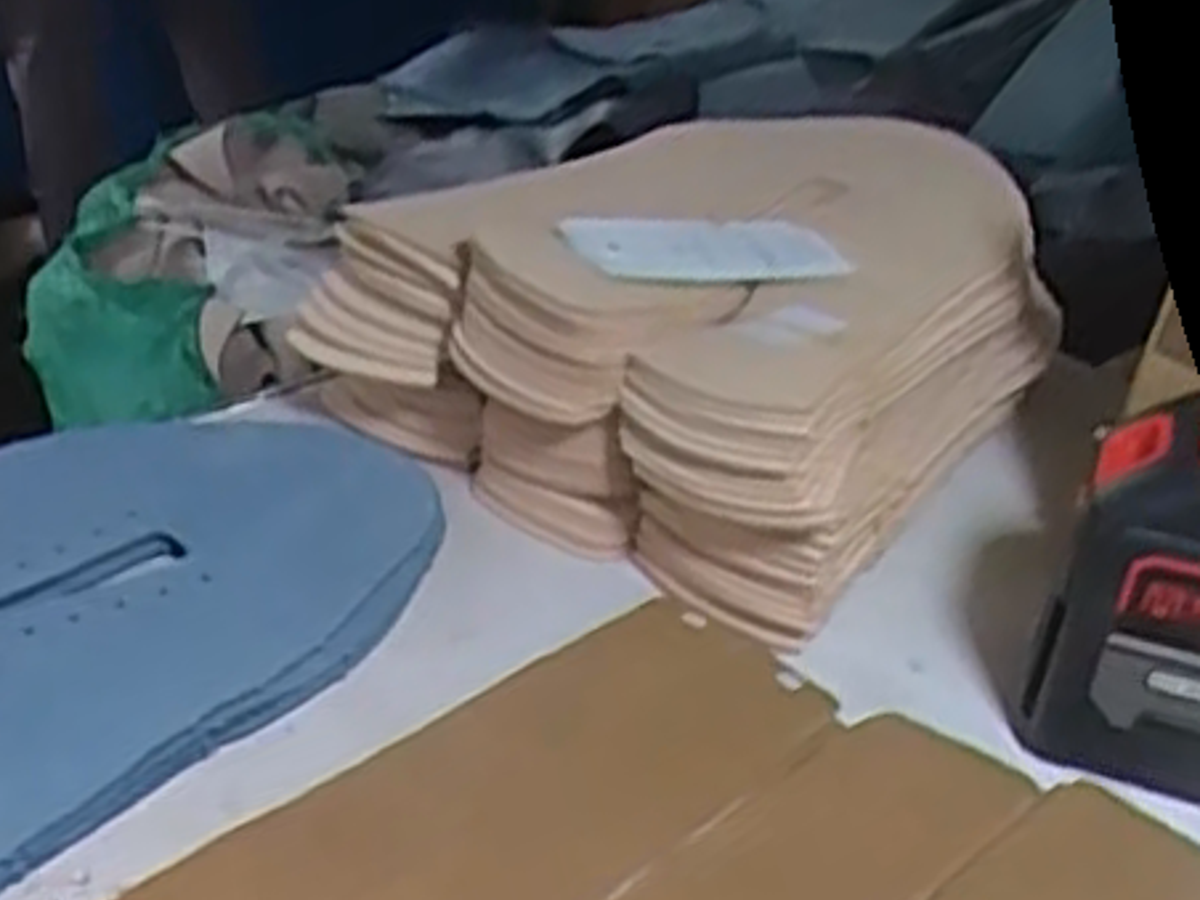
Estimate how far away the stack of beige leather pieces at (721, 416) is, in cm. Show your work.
Endpoints: (285, 334), (1060, 334)
Physical size ~ 30.8 cm
Size in the image = 1060 - 285 = 775 px
Focal length ~ 1620 px
Depth = focal length * physical size / size in the image = 1620 * 30.8 / 775 = 64.4 cm
